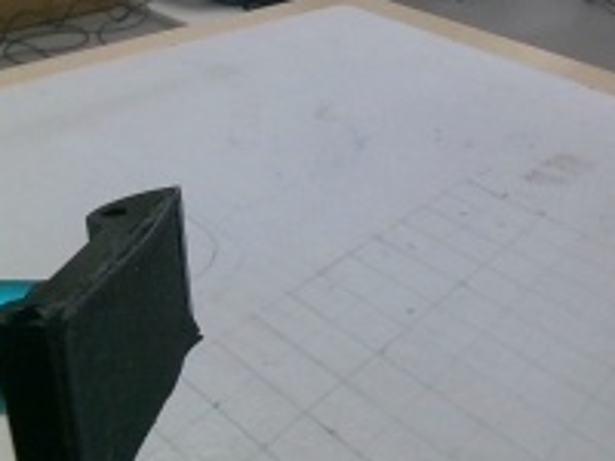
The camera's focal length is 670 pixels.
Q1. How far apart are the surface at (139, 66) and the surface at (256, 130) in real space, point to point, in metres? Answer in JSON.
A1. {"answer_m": 0.125}

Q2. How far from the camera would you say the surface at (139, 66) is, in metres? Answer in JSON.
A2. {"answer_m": 0.480}

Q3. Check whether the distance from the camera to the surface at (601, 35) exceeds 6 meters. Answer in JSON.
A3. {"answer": false}

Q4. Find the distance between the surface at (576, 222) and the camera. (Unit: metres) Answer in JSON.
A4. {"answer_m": 0.347}

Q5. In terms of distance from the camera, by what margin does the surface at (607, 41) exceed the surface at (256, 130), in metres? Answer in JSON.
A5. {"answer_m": 2.198}

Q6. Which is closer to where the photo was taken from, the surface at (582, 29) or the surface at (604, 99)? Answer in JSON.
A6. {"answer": "surface at (604, 99)"}

